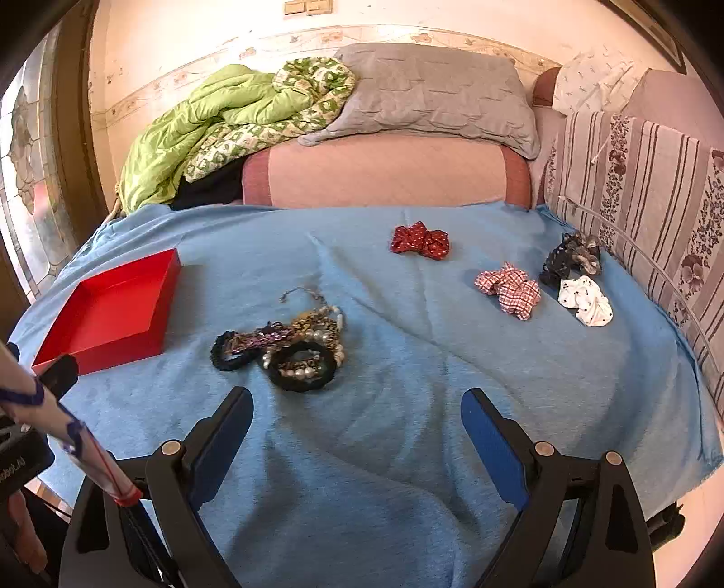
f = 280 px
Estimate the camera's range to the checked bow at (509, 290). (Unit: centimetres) I'd estimate 29.0 centimetres.
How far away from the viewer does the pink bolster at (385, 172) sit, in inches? It's about 24.6 inches away.
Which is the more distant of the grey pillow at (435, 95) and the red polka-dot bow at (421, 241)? The more distant is the grey pillow.
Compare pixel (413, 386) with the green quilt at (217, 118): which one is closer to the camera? Pixel (413, 386) sits closer.
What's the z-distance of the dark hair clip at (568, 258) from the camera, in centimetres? The dark hair clip at (568, 258) sits about 34.9 centimetres away.
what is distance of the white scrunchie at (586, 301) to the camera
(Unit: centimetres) The white scrunchie at (586, 301) sits about 26.1 centimetres away.
